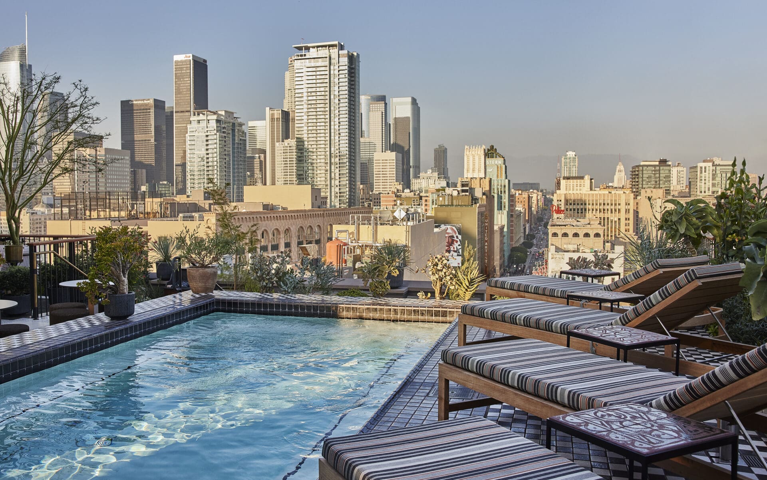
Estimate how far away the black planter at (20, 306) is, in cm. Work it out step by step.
Edge pixels: (2, 298), (30, 298)
Actual size ≈ 30.5 cm
Size in pixels = 30 − 2 = 28 px
Focal length ≈ 580 px
Distance = focal length × actual size / size in pixels = 580 × 30.5 / 28 = 631.8 cm
